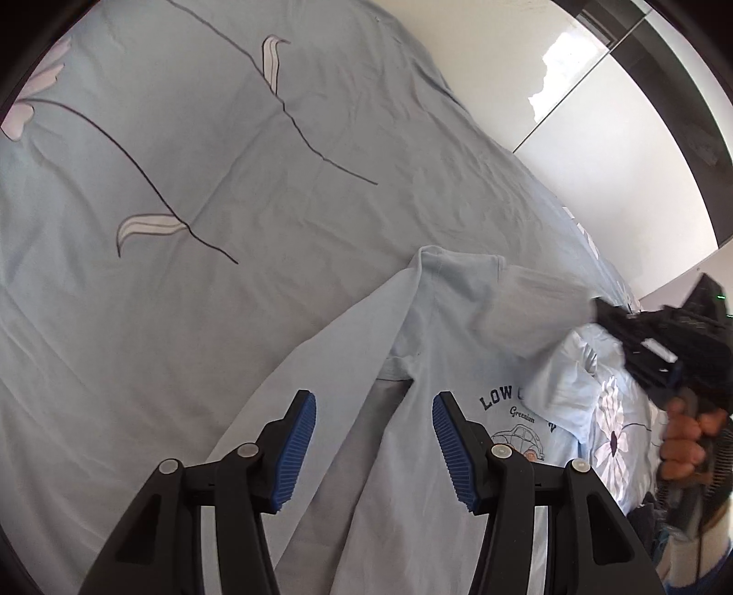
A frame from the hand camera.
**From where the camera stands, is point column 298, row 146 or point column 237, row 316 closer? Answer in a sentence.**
Looking at point column 298, row 146 and point column 237, row 316, the camera sits closer to point column 237, row 316.

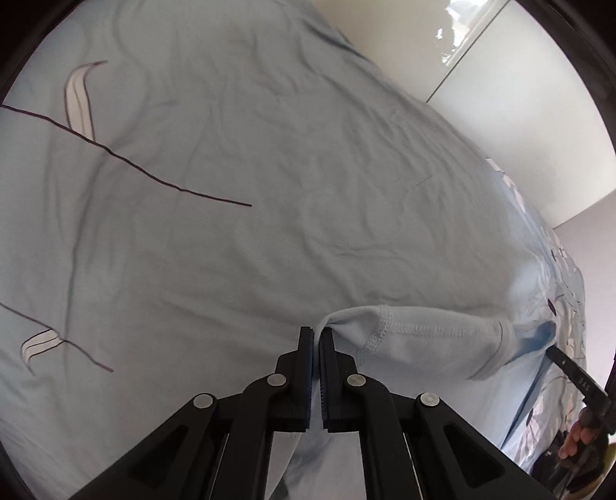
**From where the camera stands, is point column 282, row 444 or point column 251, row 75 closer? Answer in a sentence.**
Looking at point column 282, row 444 and point column 251, row 75, the camera sits closer to point column 282, row 444.

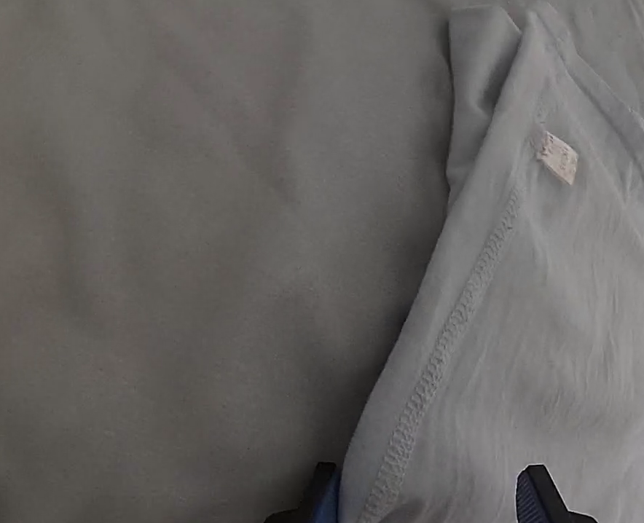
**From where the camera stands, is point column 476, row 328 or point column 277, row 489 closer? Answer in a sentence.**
Looking at point column 476, row 328 and point column 277, row 489, the camera sits closer to point column 277, row 489.

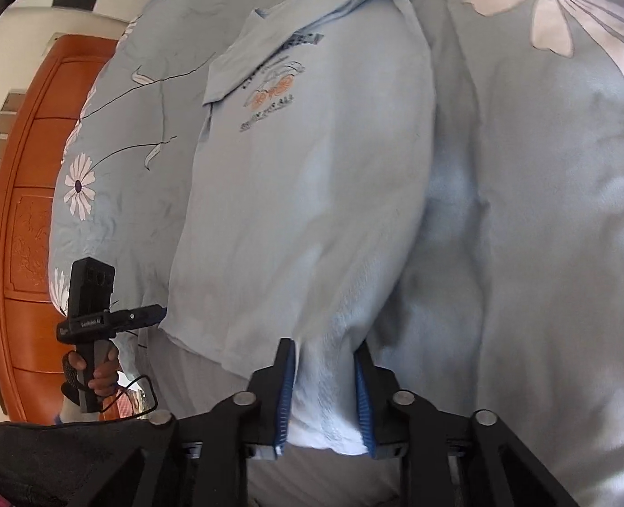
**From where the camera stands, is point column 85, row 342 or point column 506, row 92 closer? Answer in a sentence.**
Looking at point column 85, row 342 and point column 506, row 92, the camera sits closer to point column 506, row 92.

